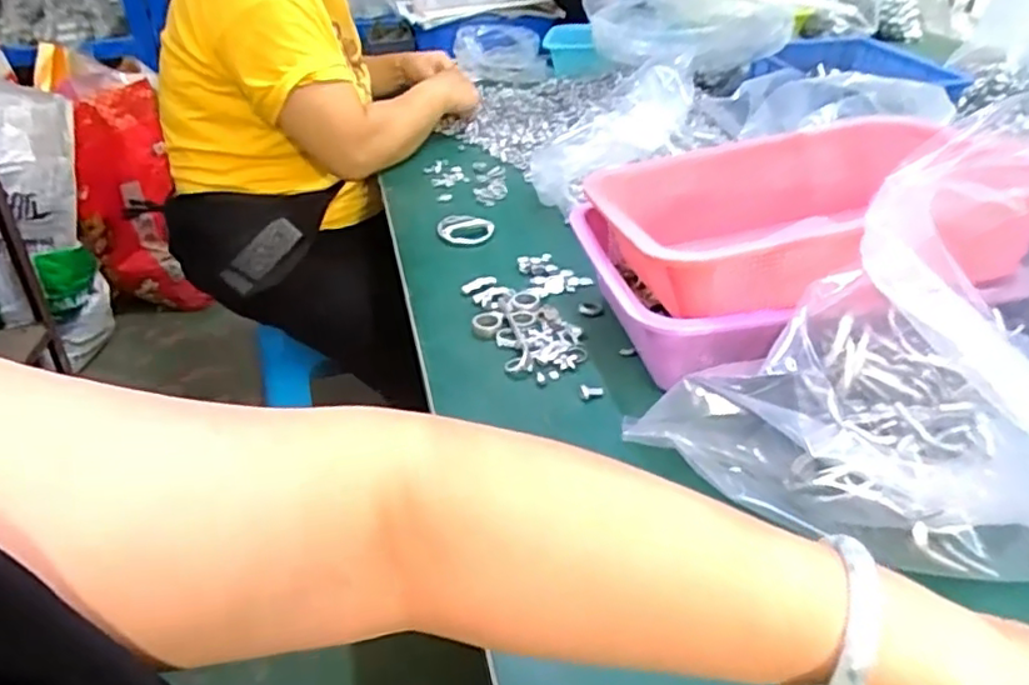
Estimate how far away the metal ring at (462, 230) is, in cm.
79.9
